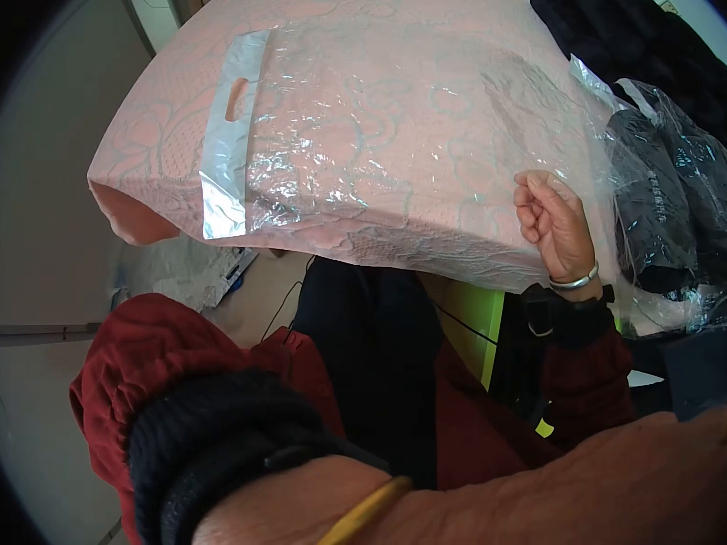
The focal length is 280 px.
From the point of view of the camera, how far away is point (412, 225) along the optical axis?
27.0 cm

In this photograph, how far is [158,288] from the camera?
838 millimetres

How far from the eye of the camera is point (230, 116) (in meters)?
0.24

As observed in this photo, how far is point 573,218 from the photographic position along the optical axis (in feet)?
0.67

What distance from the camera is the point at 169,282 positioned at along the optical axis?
825mm

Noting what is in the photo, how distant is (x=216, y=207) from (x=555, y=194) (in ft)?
1.05

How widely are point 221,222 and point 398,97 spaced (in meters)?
0.23

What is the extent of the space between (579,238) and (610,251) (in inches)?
7.02

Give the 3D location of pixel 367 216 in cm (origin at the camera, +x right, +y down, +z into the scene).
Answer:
(0.3, -5.4, 26.9)

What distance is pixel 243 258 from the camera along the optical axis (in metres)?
0.93

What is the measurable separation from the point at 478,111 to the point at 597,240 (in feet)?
0.80

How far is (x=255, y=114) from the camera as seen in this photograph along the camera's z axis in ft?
0.81

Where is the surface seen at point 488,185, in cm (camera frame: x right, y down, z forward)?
(13.4, -9.6, 27.1)

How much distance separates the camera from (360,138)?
0.26m

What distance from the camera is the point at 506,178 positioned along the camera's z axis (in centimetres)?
27.6

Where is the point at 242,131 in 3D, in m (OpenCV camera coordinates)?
(-0.125, -0.142, 0.237)
